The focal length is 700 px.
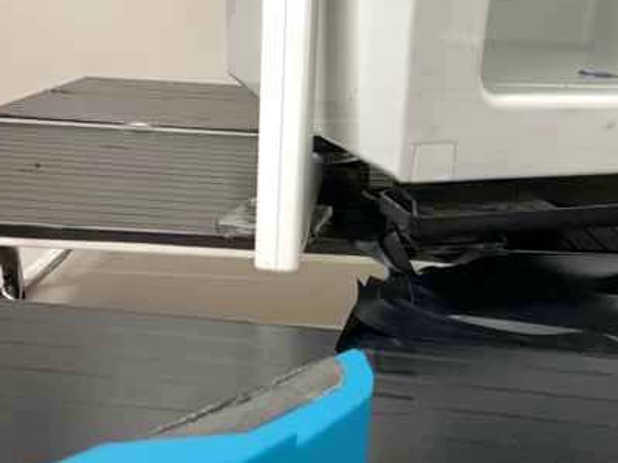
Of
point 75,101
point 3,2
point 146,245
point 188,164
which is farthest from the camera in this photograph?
point 3,2

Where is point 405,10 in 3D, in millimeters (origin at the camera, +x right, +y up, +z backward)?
(31, 71, -228)

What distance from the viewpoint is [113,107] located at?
0.64 meters

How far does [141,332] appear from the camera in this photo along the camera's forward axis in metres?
0.25

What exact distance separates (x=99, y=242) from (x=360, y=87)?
15.3 cm

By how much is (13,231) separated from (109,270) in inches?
1.91

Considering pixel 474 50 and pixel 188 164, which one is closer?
pixel 474 50

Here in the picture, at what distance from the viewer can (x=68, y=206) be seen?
0.38m

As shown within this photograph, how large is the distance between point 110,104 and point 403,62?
476 millimetres

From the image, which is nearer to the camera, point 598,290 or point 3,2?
point 598,290

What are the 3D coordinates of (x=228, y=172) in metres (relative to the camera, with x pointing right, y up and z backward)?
(-0.050, 0.037, -0.447)

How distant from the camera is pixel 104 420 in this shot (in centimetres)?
20.1

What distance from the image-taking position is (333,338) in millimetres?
244

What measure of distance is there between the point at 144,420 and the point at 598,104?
19.1 cm

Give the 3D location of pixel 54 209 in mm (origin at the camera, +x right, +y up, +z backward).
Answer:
(-131, 11, -374)

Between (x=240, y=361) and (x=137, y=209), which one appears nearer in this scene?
(x=240, y=361)

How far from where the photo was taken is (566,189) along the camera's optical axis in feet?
0.95

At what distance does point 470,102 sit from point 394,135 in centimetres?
2.8

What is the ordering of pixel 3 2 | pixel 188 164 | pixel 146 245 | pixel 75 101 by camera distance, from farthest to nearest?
pixel 3 2 > pixel 75 101 > pixel 188 164 > pixel 146 245

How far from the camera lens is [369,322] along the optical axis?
24.8cm

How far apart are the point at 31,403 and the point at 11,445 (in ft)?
0.06

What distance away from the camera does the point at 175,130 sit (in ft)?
1.83

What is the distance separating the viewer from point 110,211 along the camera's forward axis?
37.3 cm
